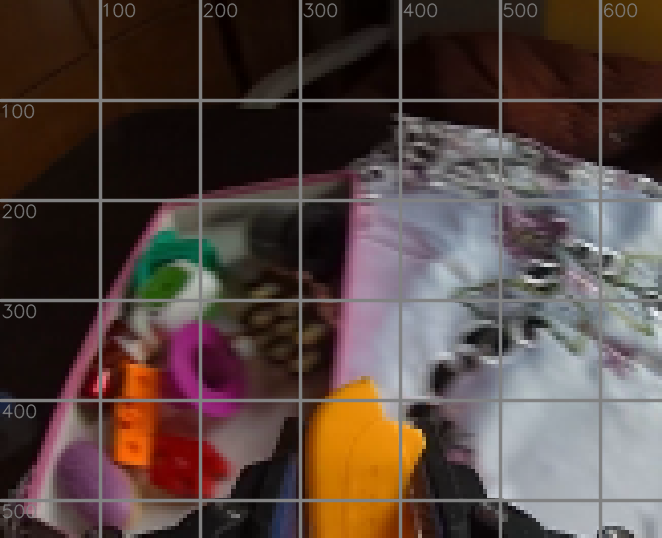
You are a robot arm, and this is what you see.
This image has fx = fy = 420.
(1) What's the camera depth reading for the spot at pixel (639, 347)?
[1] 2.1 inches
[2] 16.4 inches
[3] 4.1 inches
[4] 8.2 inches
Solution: 4
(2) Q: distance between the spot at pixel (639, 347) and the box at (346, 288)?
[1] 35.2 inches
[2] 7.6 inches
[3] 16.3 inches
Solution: 2
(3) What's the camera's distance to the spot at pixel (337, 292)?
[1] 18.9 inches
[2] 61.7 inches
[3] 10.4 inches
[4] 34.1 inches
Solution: 3
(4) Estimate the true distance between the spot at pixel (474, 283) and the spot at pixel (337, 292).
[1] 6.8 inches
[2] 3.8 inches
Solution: 2
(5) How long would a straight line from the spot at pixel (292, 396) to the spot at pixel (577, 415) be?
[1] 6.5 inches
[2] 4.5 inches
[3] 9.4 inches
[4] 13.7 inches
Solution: 1
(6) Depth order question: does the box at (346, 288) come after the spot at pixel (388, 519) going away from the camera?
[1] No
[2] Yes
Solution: 2
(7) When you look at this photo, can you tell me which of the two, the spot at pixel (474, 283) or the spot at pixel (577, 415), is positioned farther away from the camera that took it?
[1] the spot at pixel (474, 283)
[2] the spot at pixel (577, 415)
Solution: 1
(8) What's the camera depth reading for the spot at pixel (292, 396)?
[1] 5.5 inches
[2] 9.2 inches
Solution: 2
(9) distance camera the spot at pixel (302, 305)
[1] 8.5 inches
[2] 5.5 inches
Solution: 1
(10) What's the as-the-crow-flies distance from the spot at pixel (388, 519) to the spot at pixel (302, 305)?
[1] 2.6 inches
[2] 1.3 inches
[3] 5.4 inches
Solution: 3
